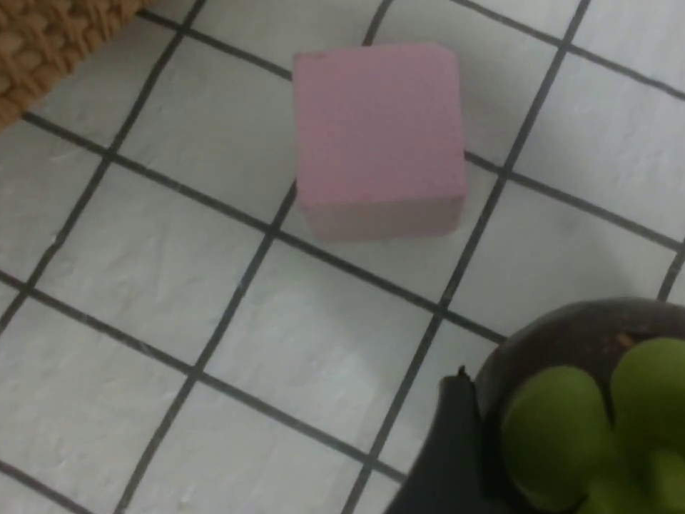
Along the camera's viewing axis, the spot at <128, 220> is 7.0 inches out.
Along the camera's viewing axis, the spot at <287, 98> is 7.1 inches out.
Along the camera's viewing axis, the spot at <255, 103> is 7.2 inches out.
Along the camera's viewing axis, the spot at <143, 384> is 6.6 inches out.
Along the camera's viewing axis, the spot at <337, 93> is 5.5 inches out.
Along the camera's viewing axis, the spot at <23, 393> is 6.7 inches out.
